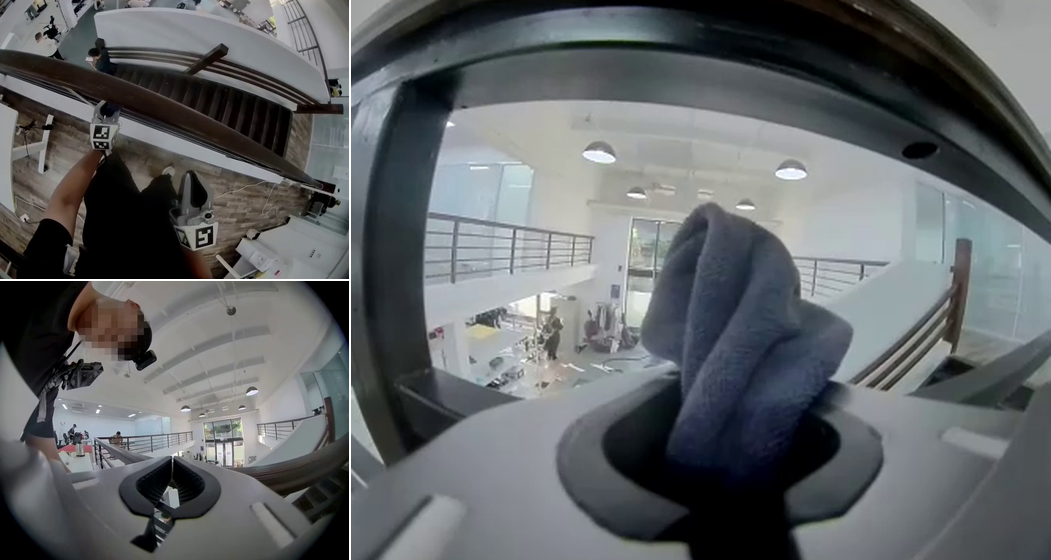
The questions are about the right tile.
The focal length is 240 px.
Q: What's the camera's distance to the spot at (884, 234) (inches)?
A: about 99.9 in
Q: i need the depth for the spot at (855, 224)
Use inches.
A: about 122.9 in
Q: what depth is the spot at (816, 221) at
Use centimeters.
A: about 429.2 cm
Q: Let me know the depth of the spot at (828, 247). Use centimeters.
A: about 386.2 cm
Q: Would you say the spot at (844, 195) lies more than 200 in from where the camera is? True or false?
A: false
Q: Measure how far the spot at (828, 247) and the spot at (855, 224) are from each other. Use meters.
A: about 0.792 m
